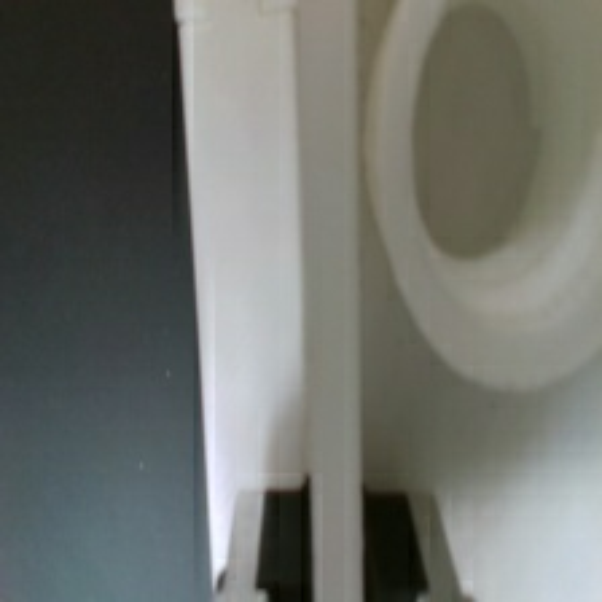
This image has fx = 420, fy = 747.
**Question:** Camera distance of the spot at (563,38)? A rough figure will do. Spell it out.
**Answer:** Seven centimetres.

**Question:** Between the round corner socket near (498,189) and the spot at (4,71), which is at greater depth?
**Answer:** The spot at (4,71).

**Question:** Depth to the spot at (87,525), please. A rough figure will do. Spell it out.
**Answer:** Thirteen centimetres.

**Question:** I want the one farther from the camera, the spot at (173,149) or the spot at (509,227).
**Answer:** The spot at (173,149).

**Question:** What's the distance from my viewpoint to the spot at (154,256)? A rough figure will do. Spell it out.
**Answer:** Eleven centimetres.

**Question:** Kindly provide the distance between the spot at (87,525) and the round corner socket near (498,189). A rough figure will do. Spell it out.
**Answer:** Thirteen centimetres.

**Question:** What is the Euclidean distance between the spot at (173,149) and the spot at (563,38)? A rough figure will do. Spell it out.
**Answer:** Nine centimetres.

